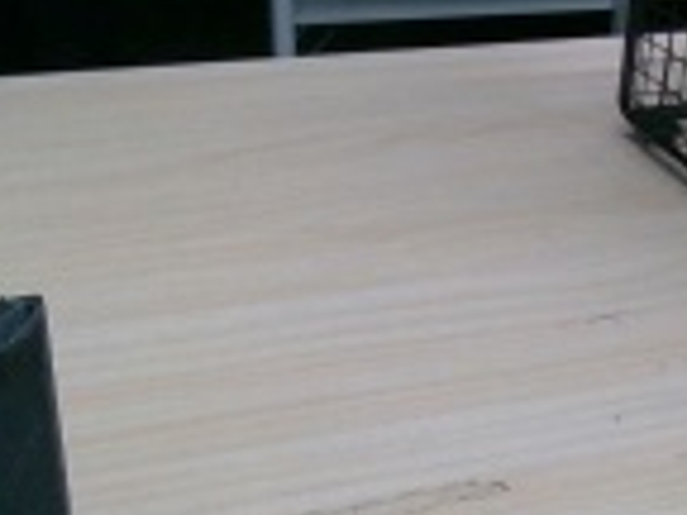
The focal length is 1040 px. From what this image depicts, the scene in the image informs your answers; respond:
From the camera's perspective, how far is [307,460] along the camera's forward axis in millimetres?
244

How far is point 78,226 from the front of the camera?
14.47 inches

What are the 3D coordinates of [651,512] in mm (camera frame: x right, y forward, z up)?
(68, 221, -56)

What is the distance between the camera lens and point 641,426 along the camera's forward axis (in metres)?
0.25

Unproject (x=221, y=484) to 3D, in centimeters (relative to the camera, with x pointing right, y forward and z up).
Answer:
(-2.6, 23.9, -5.1)

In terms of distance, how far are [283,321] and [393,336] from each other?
0.107 ft

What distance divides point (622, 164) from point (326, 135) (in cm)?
12.4

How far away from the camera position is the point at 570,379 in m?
0.27

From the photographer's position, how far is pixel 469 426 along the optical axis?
254 mm

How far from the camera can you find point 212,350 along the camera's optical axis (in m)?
0.29

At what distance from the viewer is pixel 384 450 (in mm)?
246

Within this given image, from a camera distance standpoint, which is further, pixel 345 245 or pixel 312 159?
pixel 312 159

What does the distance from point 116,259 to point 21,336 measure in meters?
0.26

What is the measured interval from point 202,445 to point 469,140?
0.22 meters

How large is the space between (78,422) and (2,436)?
0.618ft

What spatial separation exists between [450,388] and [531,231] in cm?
9.9

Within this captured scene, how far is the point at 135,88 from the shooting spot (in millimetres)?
502

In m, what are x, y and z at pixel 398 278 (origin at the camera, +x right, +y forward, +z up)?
(0.018, 0.323, -0.007)

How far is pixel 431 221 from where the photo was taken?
1.183ft
